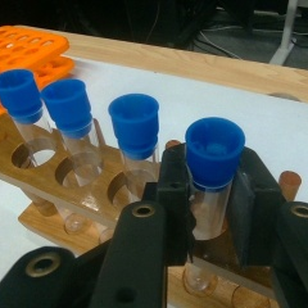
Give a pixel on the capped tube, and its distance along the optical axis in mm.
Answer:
[212,172], 74 mm

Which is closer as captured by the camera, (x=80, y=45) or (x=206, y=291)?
(x=206, y=291)

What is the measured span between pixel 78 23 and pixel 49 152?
1513 millimetres

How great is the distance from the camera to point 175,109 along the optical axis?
0.946 feet

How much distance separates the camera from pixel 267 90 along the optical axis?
0.320 metres

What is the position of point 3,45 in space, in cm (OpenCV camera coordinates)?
(-17.7, -12.8, 34.3)

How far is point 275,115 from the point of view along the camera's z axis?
10.24 inches

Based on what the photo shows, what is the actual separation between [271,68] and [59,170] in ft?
1.032

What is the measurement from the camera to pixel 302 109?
26.0cm

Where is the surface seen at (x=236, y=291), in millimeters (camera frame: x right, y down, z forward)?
(45, 75, 147)

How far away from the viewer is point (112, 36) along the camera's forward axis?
1.507 m

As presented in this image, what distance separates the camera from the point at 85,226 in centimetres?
19.0

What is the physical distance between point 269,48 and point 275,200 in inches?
69.33

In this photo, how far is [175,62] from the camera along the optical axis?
1.300ft

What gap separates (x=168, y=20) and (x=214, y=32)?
1.559ft

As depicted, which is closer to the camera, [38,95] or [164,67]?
[38,95]

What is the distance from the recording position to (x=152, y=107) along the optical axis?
85mm

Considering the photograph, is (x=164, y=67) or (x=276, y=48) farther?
(x=276, y=48)
